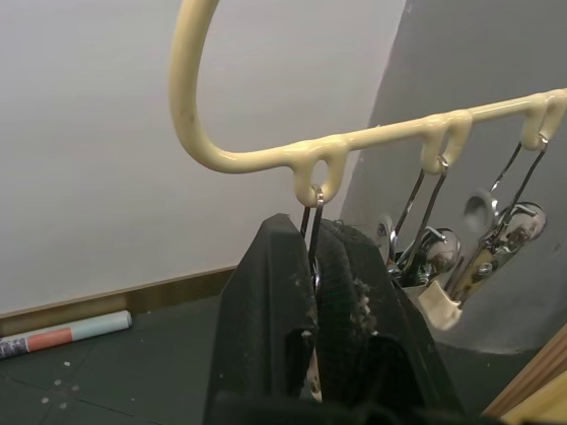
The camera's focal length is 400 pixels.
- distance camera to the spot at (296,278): 68 mm
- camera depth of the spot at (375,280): 71 mm
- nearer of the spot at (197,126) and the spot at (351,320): the spot at (351,320)
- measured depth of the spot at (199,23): 72 mm
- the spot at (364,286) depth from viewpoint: 70 mm
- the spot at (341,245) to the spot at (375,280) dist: 12 mm
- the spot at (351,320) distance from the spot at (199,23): 59 mm
